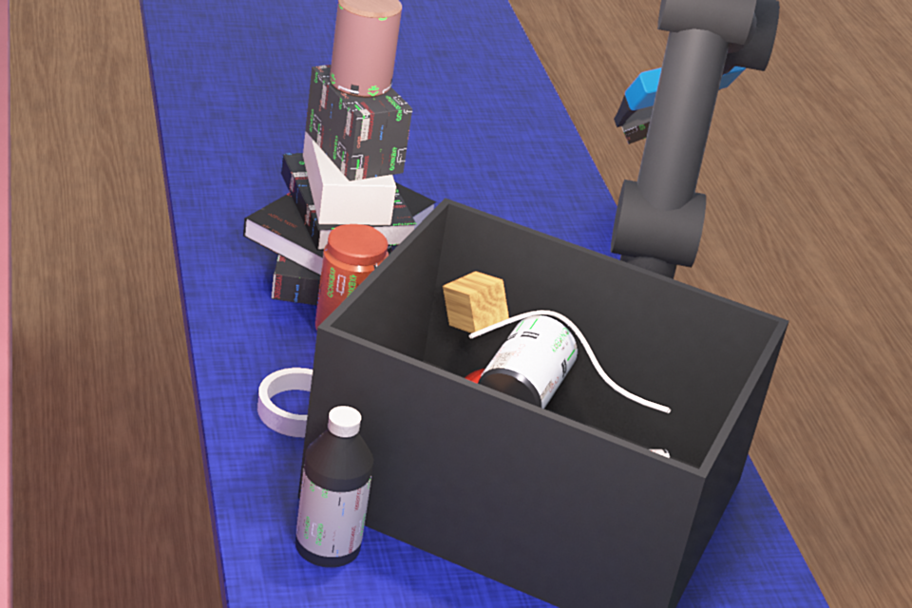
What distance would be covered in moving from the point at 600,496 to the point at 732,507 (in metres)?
0.31

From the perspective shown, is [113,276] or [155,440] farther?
[113,276]

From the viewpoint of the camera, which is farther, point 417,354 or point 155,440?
point 155,440

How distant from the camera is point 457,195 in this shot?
2.33 metres

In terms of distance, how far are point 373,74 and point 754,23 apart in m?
0.46

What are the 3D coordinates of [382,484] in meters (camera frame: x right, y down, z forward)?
(-0.074, 0.182, 1.714)

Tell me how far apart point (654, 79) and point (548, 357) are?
0.54 m

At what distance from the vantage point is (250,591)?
1.65 m

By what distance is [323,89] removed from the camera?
80.19 inches

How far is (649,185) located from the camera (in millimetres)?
1940

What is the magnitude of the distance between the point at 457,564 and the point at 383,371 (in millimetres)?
227

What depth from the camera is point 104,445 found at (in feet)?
10.22

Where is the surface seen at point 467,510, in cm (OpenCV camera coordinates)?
(1.2, 20.5, 168.3)

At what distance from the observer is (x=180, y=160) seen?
90.53 inches

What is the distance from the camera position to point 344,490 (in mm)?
1639

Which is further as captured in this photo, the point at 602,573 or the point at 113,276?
the point at 113,276

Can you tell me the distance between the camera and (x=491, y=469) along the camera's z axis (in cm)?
164.5
